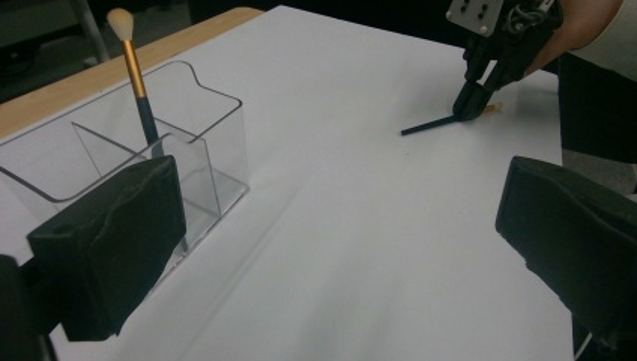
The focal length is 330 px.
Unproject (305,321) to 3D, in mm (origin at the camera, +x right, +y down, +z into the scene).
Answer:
(-7, 91, 209)

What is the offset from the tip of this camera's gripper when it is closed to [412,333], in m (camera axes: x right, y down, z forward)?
(0.050, 0.092, 0.095)

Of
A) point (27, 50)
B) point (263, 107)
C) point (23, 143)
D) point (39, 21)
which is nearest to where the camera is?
point (23, 143)

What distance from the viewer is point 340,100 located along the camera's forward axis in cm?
40.5

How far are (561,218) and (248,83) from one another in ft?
1.310

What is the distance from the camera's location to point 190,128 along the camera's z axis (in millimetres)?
265

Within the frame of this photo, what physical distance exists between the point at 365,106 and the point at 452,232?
7.62 inches

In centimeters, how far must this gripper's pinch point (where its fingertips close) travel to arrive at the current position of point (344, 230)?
15.4

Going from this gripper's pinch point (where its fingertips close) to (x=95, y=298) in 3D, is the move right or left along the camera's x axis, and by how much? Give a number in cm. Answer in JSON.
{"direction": "left", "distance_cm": 5.0}

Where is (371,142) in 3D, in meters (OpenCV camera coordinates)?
(0.058, -0.040, 0.347)

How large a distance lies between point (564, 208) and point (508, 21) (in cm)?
29.5

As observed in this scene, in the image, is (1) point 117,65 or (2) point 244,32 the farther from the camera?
(2) point 244,32

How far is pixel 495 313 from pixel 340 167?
0.563ft

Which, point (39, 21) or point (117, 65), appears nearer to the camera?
point (117, 65)

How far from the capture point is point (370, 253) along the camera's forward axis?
9.77 inches

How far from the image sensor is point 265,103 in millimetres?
388

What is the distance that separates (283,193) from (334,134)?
10.2 cm

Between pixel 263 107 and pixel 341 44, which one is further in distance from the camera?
pixel 341 44

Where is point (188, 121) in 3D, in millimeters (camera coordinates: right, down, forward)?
(-103, -47, 262)

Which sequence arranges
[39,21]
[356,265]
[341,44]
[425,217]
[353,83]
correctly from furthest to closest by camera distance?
[39,21]
[341,44]
[353,83]
[425,217]
[356,265]

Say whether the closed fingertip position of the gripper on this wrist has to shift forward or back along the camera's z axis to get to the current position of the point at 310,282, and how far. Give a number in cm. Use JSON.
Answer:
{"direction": "forward", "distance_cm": 11.6}

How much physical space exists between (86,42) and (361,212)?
224.7 centimetres

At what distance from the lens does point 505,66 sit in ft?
1.079

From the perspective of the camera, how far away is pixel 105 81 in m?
0.429

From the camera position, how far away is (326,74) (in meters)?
0.450

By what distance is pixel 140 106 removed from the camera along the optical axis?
0.682 ft

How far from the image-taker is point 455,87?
448mm
